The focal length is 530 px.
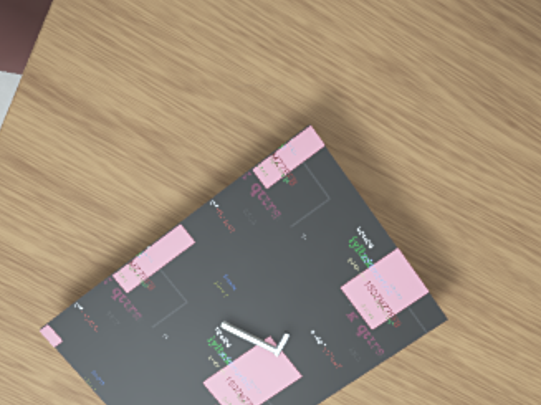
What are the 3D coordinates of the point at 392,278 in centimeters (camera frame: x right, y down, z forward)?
(6.6, 4.1, 27.9)

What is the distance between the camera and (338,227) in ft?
0.912

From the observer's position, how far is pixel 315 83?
0.962 feet

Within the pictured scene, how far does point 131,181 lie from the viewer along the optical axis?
0.308 m

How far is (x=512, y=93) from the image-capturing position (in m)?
0.286

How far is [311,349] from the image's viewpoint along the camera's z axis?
288 millimetres

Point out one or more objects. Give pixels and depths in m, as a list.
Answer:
- hex key [258, 341]: 0.286 m
- book [260, 285]: 0.286 m

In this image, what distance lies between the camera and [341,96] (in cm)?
29.3

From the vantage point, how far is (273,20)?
0.954 ft

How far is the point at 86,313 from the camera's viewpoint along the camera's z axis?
0.295m
